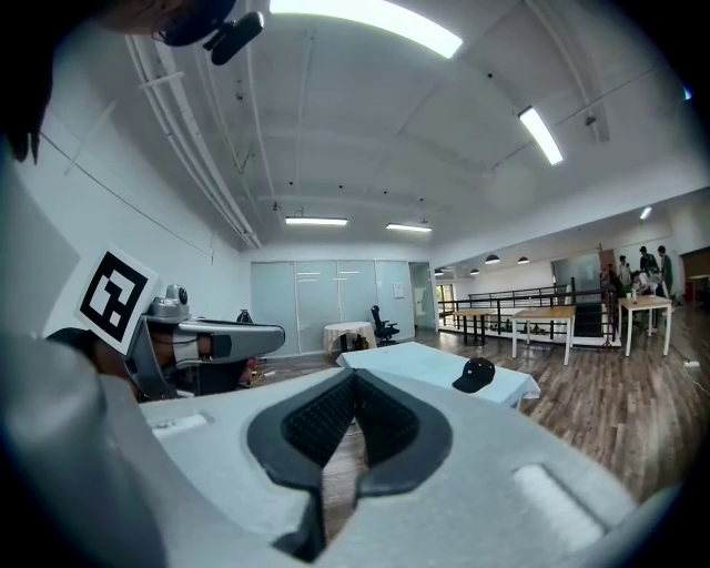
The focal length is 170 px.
Let me know the depth of the spot at pixel (334, 213). -> 13.3 ft
The spot at pixel (466, 364) — depth? -> 2.5 ft
depth of the spot at pixel (294, 210) -> 11.9 ft
How far is the spot at pixel (275, 156) from me, looking through this camera? -> 7.4 ft
Quick sanity check: the spot at pixel (423, 333) more than 8 ft out from the camera? Yes or no? -> Yes
What's the spatial distance between the spot at pixel (204, 308) and the spot at pixel (423, 333)? -> 18.1 ft
